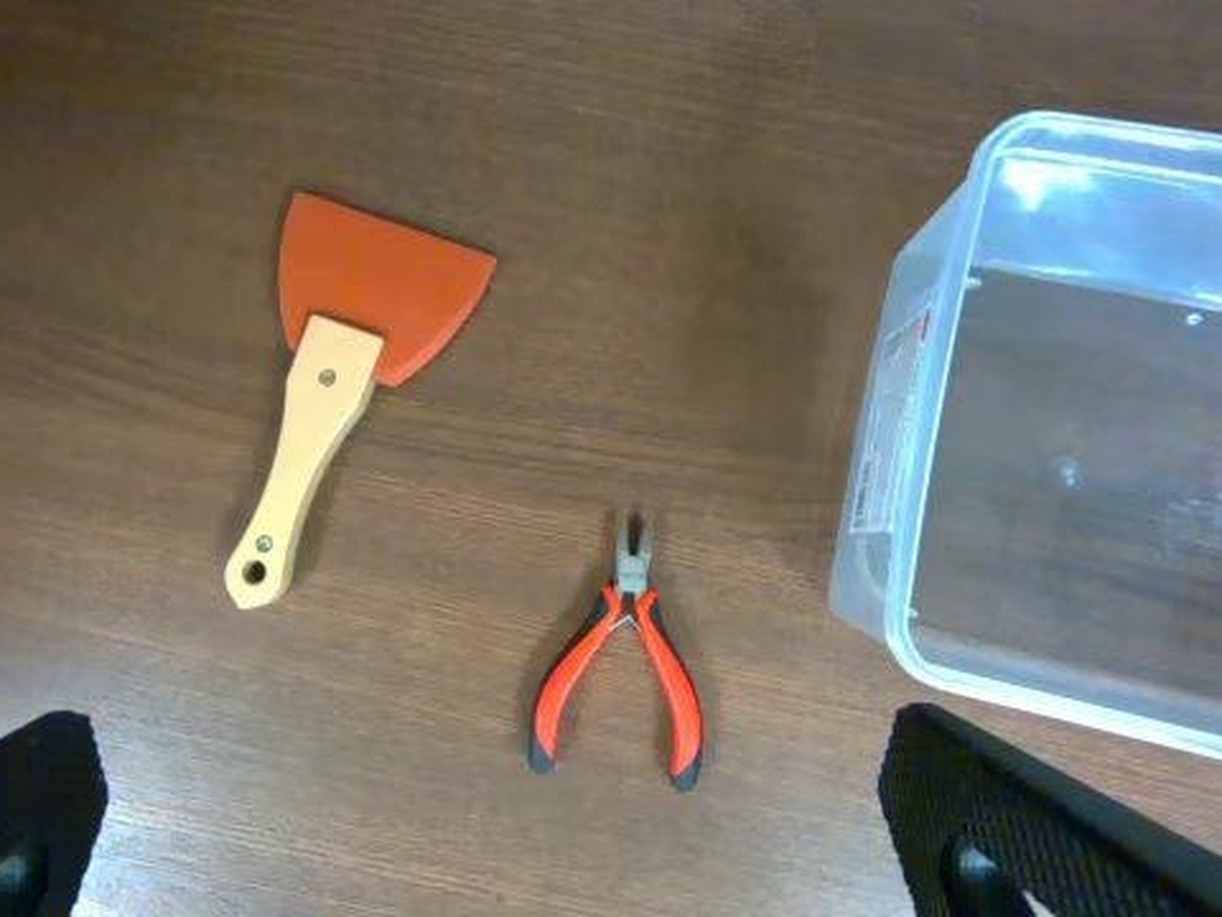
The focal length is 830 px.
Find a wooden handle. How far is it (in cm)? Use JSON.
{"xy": [334, 360], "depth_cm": 35.8}
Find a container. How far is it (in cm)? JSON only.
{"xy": [1075, 538], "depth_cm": 34.1}
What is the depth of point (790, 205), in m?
0.364
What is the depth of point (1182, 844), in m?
0.063
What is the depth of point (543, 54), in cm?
37.9
